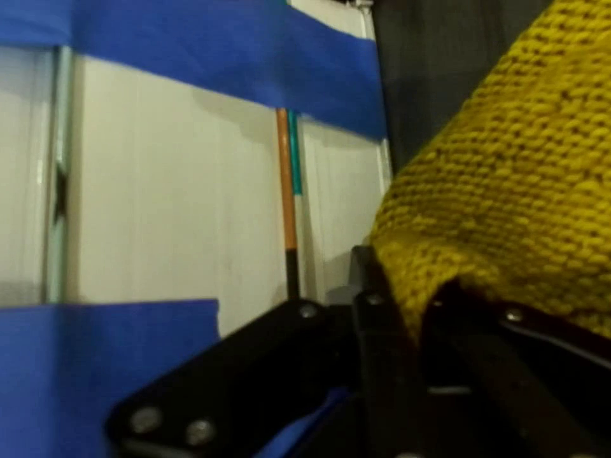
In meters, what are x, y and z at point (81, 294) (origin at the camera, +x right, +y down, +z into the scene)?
(-0.060, 0.018, 0.124)

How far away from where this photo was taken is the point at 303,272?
16.0 centimetres

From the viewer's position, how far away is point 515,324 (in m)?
0.117

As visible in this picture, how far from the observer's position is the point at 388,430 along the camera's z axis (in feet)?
0.242

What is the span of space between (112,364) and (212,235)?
0.152ft

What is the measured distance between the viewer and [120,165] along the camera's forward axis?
0.449 feet

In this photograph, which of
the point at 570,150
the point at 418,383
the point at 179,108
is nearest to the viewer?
the point at 418,383

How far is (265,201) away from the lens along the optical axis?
0.159 meters

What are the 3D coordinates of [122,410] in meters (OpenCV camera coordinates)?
(-0.033, 0.033, 0.085)

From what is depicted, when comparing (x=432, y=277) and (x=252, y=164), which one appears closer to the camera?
(x=432, y=277)

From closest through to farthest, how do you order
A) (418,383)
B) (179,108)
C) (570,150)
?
(418,383), (570,150), (179,108)

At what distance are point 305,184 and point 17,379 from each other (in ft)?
0.346

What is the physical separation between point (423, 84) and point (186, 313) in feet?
0.425

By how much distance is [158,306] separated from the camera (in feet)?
0.434

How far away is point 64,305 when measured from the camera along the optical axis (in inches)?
4.75

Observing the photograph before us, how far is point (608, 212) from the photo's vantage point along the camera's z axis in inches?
4.39

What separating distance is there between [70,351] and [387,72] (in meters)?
0.164

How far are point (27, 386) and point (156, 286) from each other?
39 millimetres

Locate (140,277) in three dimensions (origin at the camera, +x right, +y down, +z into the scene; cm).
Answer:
(-4.7, 1.4, 13.2)

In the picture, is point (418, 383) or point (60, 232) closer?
point (418, 383)

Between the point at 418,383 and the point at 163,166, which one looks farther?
the point at 163,166

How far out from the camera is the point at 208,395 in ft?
0.293

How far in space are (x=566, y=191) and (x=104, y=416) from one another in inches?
5.07
